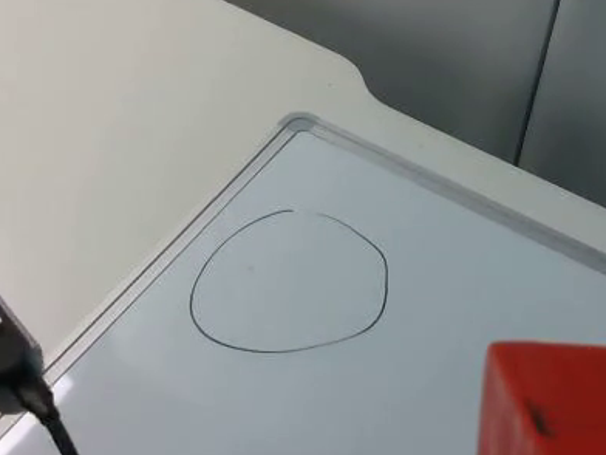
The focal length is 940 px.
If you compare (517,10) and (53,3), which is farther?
(53,3)

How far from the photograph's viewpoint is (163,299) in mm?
633

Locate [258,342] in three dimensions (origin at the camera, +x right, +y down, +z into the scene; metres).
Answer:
(-0.029, 0.075, 0.609)

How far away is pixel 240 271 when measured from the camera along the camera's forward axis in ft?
2.126

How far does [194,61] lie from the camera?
803 mm

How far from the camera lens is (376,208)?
686 millimetres

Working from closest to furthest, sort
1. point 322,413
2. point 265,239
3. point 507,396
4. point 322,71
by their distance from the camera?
point 507,396 → point 322,413 → point 265,239 → point 322,71

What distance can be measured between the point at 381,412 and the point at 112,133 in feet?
1.044

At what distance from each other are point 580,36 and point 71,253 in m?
0.399

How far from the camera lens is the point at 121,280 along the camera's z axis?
650 millimetres

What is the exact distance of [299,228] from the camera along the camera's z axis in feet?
2.211

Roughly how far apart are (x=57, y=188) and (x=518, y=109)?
371 millimetres

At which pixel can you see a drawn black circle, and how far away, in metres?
[289,280], 0.643 metres

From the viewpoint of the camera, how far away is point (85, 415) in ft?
1.891

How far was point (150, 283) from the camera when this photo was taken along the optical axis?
643mm

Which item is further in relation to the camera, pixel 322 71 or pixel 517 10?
pixel 322 71

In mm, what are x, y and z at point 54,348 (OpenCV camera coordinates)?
(-160, 79, 613)

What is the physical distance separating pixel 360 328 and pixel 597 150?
0.273 meters
